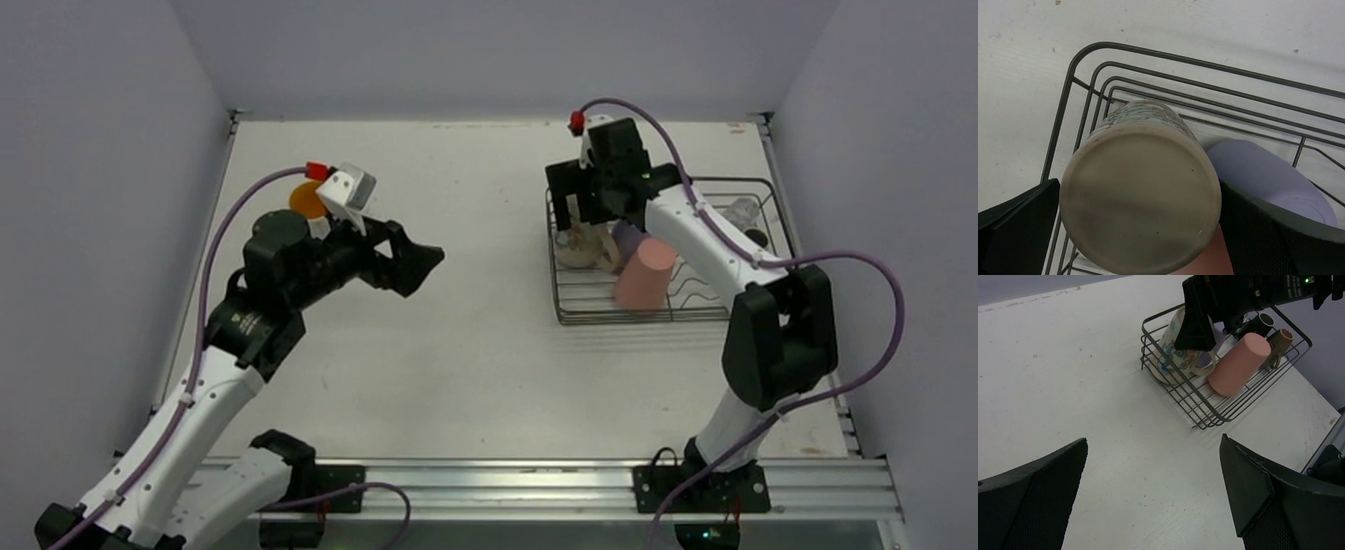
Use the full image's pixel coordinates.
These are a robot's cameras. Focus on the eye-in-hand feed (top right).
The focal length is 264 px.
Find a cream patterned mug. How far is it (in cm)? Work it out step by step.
Pixel: (1141, 205)
Edges: (1086, 140), (1199, 253)
Apparent size = sqrt((1199 - 1086)**2 + (253 - 140)**2) = 160 px
Physical size ~ 7.4 cm
Depth = focal length * physical size / apparent size = 264 * 7.4 / 160 = 12.2 cm
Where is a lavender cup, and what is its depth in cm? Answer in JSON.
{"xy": [1271, 178], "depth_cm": 16.2}
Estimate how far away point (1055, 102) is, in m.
0.273
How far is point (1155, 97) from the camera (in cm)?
26.8
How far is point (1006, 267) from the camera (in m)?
0.088
